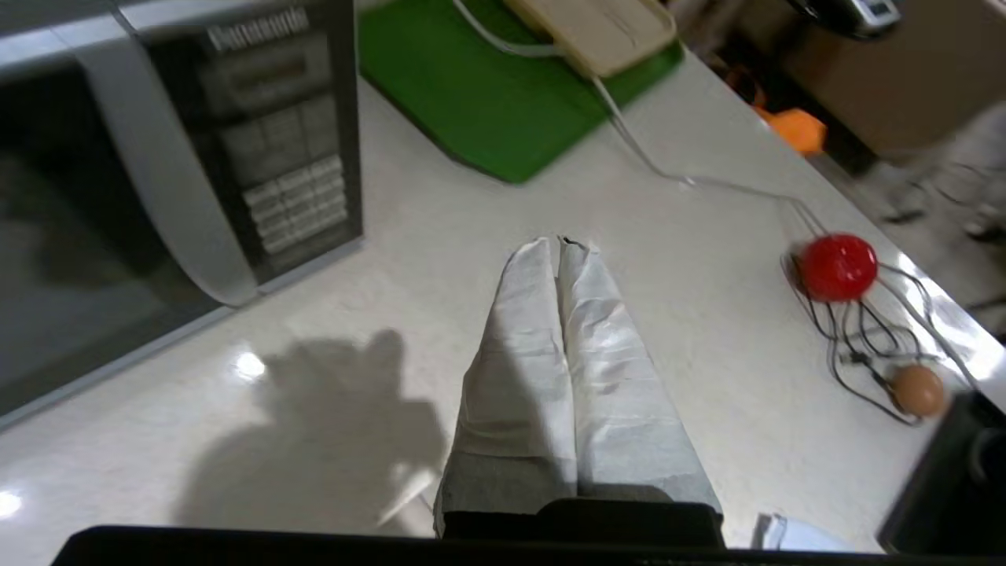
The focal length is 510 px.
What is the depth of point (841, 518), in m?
0.484
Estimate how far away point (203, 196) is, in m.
0.259
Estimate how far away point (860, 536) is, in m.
0.482
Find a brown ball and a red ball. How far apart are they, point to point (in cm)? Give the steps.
Brown ball: at (916, 389), depth ≈ 53.6 cm
Red ball: at (836, 266), depth ≈ 53.6 cm
Offset in the image plane ≈ 15.8 cm
Depth offset = 53.6 − 53.6 = 0.0 cm
Total distance = √(offset in the image plane² + depth offset²) = √(15.8² + 0.0²) = 15.8 cm
